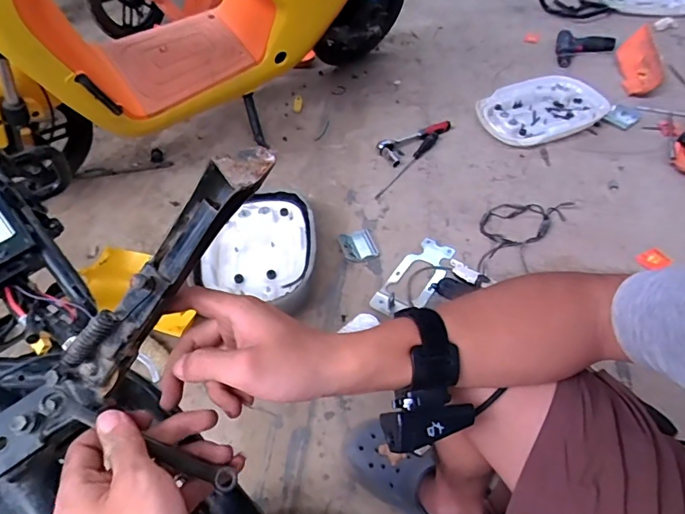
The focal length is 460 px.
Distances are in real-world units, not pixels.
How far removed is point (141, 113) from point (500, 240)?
918 millimetres

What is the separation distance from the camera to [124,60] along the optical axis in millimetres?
1150

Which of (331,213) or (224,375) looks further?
(331,213)

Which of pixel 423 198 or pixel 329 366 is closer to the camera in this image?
pixel 329 366

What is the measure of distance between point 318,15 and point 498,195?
2.178 ft

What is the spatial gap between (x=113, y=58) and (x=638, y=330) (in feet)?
4.11

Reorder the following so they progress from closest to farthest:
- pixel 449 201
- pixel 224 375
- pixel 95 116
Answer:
pixel 224 375
pixel 95 116
pixel 449 201

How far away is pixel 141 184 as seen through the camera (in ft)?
4.19

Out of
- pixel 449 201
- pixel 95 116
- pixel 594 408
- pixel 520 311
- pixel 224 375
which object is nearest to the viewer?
pixel 224 375

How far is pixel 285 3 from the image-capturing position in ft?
3.74

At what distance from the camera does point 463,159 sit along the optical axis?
4.347 ft

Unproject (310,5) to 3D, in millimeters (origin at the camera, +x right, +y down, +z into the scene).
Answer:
(-81, -634, 1155)

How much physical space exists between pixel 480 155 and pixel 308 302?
2.355 feet

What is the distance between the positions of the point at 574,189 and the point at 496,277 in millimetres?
405

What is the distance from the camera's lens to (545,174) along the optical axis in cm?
126.2

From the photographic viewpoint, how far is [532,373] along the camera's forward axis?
0.36 meters

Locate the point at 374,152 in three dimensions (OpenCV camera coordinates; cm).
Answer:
(9.4, -30.5, 133.8)

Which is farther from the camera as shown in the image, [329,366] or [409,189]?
[409,189]

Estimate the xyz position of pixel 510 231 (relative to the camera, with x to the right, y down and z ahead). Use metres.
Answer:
(0.407, -0.062, 1.105)

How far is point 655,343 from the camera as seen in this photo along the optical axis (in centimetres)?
31.4

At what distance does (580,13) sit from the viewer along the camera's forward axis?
2065 millimetres

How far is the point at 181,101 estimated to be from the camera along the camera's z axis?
116.3 cm
